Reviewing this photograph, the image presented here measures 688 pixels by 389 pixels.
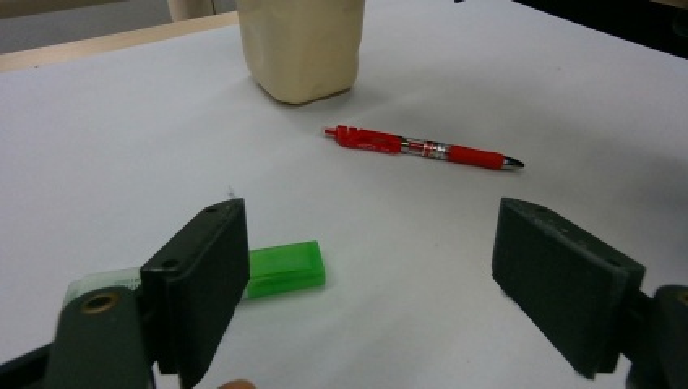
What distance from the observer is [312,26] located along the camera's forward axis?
0.249 metres

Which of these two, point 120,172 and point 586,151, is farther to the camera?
point 586,151

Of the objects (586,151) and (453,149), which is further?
(586,151)

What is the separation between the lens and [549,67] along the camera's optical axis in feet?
1.282

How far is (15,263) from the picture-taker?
183 mm

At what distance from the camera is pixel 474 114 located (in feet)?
1.027

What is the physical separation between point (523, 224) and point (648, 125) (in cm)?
33.6

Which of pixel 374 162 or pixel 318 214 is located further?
pixel 374 162

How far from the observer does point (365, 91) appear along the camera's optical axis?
1.074ft

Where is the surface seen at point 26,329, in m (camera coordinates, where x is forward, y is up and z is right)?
(0.160, -0.062, -0.145)

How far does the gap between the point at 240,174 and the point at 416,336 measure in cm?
15.1

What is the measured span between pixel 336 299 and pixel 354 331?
1.9cm

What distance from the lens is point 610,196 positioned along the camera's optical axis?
249 mm

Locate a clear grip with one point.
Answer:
(422, 148)

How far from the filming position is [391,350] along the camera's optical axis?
0.164m

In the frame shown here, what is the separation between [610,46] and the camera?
445 millimetres

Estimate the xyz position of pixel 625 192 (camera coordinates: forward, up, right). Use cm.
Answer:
(25.3, 0.2, 20.4)

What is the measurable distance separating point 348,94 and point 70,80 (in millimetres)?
247
